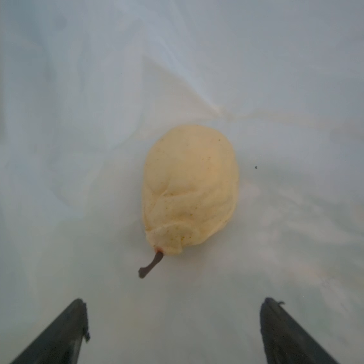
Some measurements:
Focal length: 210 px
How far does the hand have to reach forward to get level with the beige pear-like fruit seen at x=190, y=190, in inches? 2.1 inches.
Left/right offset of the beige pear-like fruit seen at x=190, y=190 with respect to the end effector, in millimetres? 14 millimetres to the right.
